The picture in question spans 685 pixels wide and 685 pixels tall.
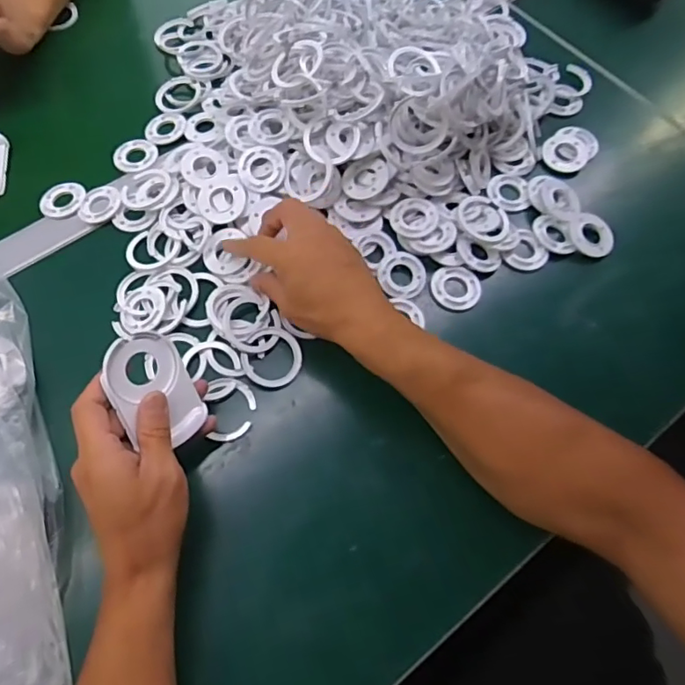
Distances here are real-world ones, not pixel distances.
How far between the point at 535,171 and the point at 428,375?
29.5cm

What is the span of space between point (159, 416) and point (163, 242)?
0.635 feet

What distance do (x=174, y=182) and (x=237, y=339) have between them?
0.17m

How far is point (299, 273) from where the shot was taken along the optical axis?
39.1 cm

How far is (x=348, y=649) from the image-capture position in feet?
1.22

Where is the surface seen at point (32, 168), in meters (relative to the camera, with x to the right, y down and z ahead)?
(-0.441, -0.249, 0.699)

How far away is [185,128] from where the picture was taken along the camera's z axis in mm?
530

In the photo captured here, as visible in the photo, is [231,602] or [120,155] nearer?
[231,602]

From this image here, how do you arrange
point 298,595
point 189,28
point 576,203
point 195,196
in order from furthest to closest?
point 189,28 → point 576,203 → point 195,196 → point 298,595

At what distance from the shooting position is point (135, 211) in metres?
0.49

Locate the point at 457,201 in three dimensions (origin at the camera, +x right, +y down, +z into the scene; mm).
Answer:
(109, -139, 518)

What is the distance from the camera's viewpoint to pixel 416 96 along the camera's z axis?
0.46 m

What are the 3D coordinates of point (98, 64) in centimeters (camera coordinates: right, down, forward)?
(-34.6, -39.4, 69.4)

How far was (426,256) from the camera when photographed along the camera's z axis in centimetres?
49.2

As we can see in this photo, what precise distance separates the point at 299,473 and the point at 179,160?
31.1 centimetres

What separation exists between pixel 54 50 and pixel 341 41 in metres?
0.43

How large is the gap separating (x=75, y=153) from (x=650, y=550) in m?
0.79

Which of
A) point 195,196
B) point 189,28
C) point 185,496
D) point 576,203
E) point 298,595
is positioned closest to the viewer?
point 185,496

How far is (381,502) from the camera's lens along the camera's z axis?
0.42 meters

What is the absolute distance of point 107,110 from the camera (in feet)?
2.37

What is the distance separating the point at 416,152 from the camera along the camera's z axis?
1.595 ft

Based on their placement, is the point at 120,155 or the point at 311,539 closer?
the point at 311,539

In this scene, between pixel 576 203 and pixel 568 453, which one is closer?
pixel 568 453
